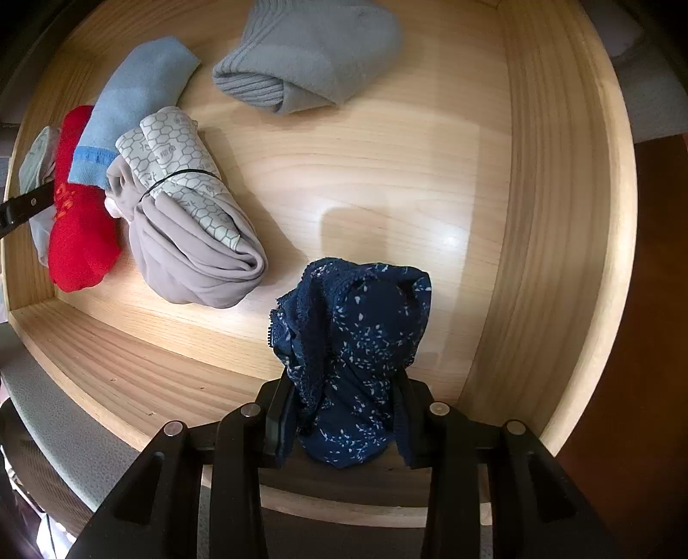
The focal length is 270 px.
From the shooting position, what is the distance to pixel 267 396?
0.282 feet

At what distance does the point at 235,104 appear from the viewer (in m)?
0.124

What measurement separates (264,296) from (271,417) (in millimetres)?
85

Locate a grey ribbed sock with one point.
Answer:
(310, 64)

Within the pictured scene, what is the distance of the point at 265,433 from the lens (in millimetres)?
69

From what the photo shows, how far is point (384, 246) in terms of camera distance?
132 mm

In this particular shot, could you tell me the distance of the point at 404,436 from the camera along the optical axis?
0.071 m

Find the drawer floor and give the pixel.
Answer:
[387, 172]

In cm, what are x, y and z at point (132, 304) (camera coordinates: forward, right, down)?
(16.4, -16.7, 1.1)

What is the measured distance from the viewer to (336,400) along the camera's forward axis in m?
0.084

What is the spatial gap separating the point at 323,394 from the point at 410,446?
0.112ft

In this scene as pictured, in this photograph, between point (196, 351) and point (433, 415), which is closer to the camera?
point (433, 415)

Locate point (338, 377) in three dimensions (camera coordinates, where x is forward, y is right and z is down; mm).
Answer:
(84, -1, 28)

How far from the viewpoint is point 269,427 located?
0.070m

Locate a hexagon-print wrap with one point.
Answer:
[188,223]

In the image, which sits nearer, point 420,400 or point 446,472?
point 446,472

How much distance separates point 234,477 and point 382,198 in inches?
5.11

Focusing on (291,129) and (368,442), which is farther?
(291,129)

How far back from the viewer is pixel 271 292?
0.145 metres
